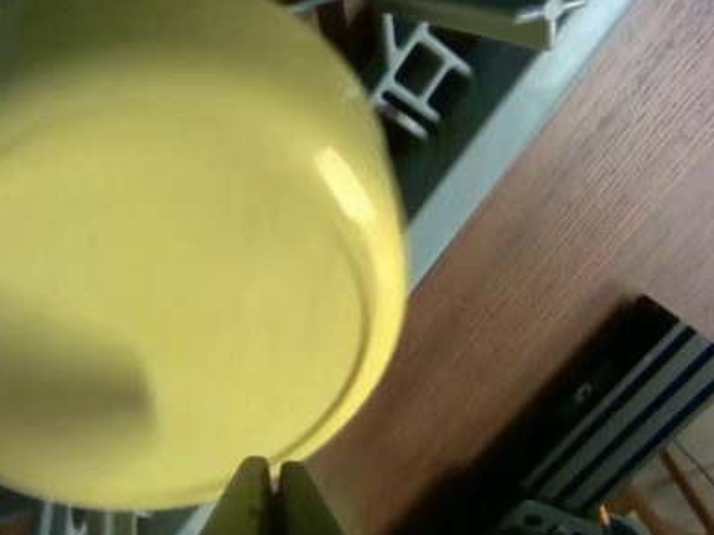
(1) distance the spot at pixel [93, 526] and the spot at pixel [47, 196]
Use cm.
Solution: 10.8 centimeters
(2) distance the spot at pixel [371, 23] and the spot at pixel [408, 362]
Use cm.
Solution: 13.7 centimeters
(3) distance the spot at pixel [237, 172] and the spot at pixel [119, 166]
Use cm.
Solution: 1.8 centimeters
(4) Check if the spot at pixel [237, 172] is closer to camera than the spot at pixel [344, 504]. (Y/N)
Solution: Y
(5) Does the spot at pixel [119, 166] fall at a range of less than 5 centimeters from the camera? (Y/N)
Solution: N
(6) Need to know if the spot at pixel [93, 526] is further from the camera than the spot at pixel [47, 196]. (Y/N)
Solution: Y
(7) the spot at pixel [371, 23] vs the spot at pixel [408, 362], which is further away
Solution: the spot at pixel [408, 362]
